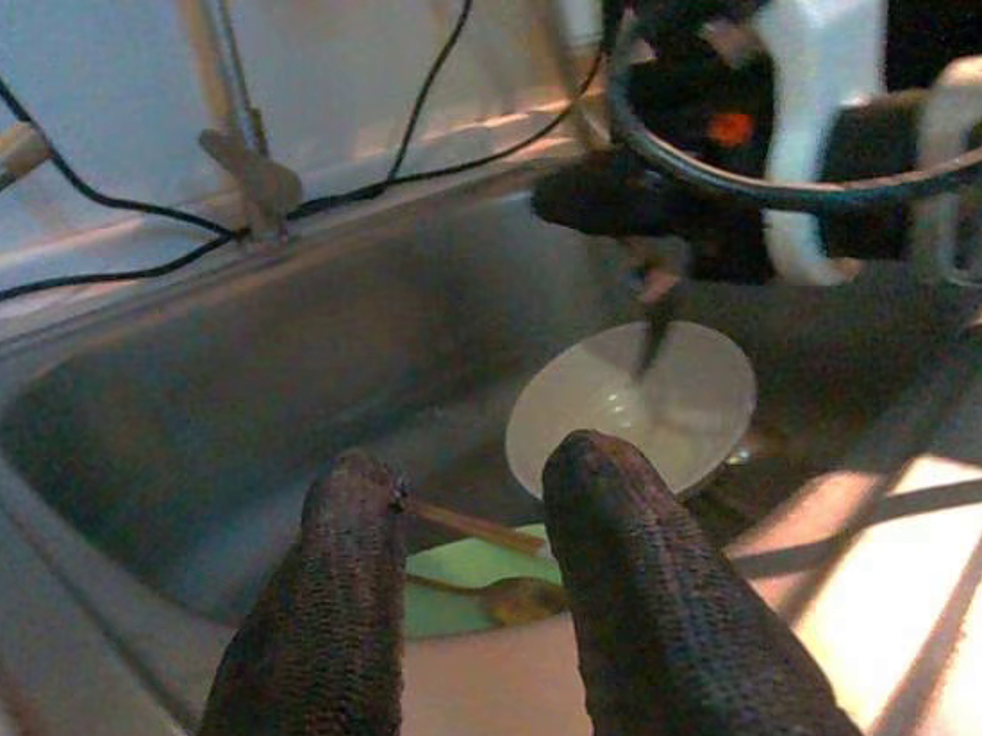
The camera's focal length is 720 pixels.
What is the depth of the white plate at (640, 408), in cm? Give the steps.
Actual span: about 15.7 cm
Endpoints: (514, 412), (755, 406)
Apparent span = sqrt((755 - 514)^2 + (412 - 406)^2) = 241 px
Distance from the camera = focal length * actual span / apparent span = 720 * 15.7 / 241 = 46.9 cm
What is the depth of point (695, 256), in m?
0.211
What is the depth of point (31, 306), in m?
0.445
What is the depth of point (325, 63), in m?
0.560
